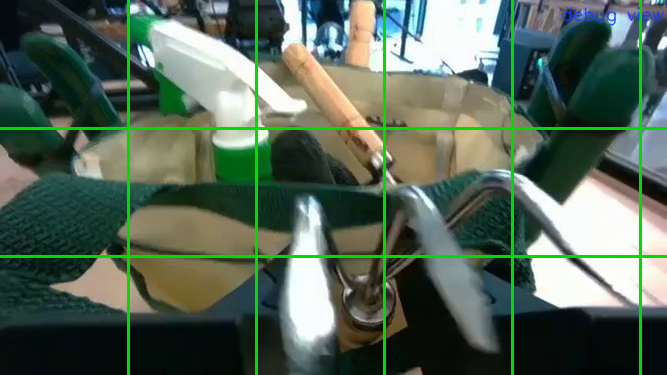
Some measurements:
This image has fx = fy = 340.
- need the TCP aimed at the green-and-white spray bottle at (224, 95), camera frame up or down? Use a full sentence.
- In the wrist camera image, pointing straight at the green-and-white spray bottle at (224, 95) requires the gripper to move up.
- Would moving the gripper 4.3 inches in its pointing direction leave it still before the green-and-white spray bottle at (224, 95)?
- no
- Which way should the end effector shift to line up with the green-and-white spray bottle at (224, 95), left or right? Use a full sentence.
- Relative to my fingers, the green-and-white spray bottle at (224, 95) is on my left.
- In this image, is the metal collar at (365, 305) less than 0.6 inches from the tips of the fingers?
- no
